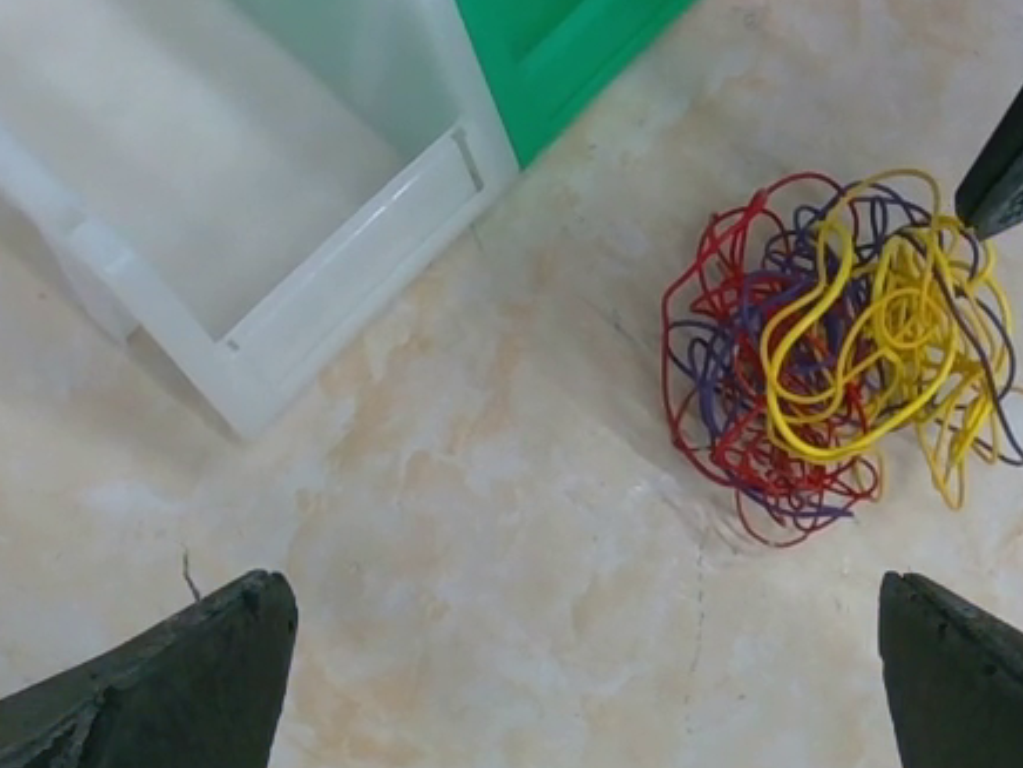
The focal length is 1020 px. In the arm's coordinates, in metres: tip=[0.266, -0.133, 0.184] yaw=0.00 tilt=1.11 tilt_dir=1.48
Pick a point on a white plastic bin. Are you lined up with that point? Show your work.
White plastic bin: pixel (188, 69)
Going straight down, the gripper lands at: (474, 658)
Offset right in the picture ≈ -0.100 m
Offset up in the picture ≈ 0.185 m
Picture right, in the arm's axes = (cos(yaw), sin(yaw)) = (cos(0.00), sin(0.00)) = (1.000, 0.000)
Picture up, in the arm's axes = (-sin(yaw), cos(yaw)) = (0.000, 1.000)
Move = offset right × picture right + offset up × picture up = -0.100 × (1.000, 0.000) + 0.185 × (0.000, 1.000) = (-0.100, 0.185) m
Goal = tip + move = (0.266, -0.133) + (-0.100, 0.185) = (0.166, 0.052) m
Distance to move = √((-0.100)² + 0.185²) = 0.210 m
Lined up (within 0.02 m)? 0.210 ≥ 0.02, so no
